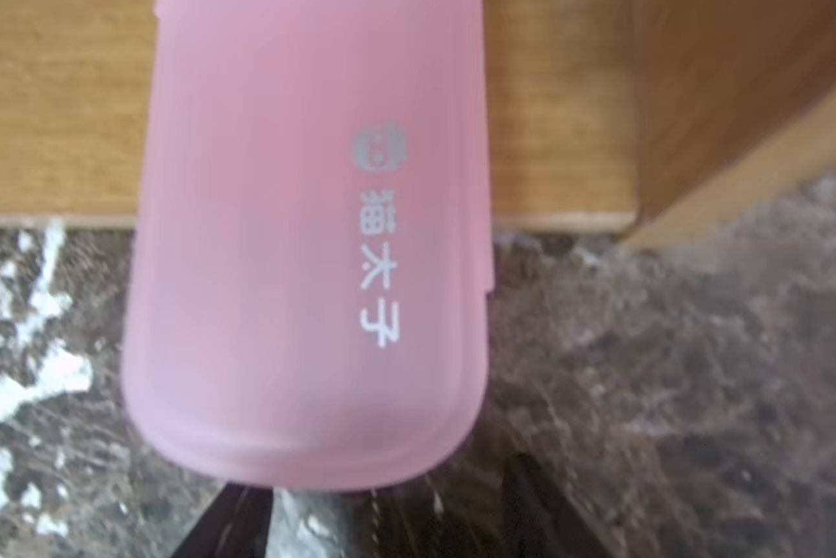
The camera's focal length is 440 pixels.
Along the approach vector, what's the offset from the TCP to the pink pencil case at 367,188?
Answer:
Approximately 18 mm.
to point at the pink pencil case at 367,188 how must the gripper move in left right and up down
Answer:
3 mm left, 57 mm up.
